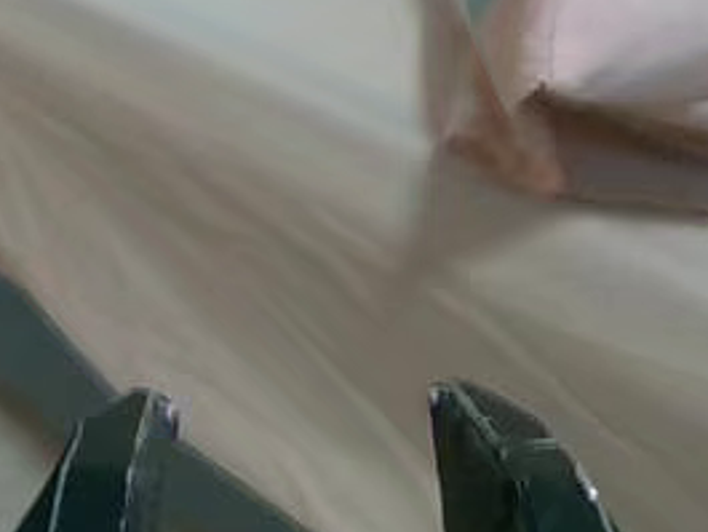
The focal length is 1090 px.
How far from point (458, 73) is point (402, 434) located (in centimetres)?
15.9

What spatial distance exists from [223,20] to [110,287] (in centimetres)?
15.9

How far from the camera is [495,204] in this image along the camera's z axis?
1.305 ft

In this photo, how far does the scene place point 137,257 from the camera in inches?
20.53

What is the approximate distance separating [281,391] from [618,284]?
0.599ft

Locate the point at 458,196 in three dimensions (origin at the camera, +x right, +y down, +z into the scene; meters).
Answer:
(0.037, -0.025, 0.403)

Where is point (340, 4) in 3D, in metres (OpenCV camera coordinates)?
(-0.007, -0.110, 0.462)

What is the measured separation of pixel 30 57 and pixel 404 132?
0.192 metres

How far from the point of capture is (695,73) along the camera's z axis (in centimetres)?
31.5

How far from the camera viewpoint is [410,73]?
433 mm

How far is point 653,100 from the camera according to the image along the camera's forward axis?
0.319 meters

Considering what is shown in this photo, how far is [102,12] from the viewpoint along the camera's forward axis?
0.467 metres

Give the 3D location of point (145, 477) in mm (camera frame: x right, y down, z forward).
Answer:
(-18, 18, 90)

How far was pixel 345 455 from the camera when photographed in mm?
508

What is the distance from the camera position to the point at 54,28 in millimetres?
480

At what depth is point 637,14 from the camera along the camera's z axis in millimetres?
306

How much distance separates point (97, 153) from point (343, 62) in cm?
13.4

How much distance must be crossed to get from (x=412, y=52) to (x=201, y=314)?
162 mm
